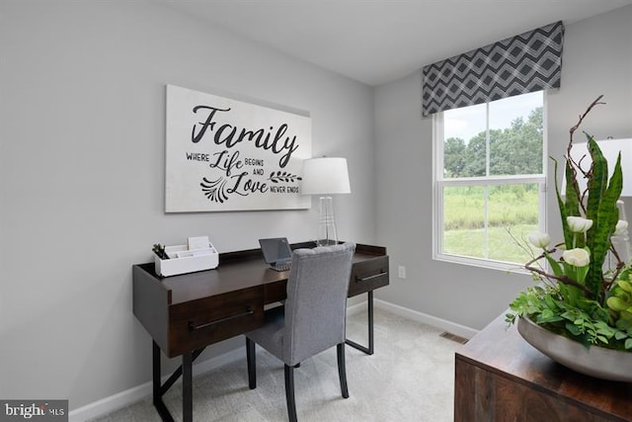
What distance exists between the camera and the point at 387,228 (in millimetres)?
3168

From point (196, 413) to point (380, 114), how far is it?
2.95 m

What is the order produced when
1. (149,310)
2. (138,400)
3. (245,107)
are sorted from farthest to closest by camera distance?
(245,107), (138,400), (149,310)

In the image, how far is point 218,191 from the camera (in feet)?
6.79

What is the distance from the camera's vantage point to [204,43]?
6.63 feet

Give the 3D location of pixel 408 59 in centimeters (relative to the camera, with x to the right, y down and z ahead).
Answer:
(80, -132, 264)

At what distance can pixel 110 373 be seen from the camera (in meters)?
1.71

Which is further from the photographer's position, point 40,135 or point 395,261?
point 395,261

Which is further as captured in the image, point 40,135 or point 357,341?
point 357,341

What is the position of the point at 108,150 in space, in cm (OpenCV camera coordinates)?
(-115, -33, 168)

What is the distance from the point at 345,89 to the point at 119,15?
1.87 meters

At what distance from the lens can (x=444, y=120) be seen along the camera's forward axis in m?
2.78

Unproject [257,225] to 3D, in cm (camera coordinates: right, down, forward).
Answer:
(-45, 11, 231)

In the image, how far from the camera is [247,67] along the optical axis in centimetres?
223

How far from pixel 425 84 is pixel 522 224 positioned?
147 centimetres

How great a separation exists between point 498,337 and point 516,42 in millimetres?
2243

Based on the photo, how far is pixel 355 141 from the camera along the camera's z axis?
3.06 m

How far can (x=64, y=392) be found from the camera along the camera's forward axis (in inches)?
62.2

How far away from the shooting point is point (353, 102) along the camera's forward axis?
304 centimetres

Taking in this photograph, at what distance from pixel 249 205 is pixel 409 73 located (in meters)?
2.01

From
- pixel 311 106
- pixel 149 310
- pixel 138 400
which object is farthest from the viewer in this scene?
pixel 311 106

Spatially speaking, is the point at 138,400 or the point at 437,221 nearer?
the point at 138,400

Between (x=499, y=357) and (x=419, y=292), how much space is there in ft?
6.88
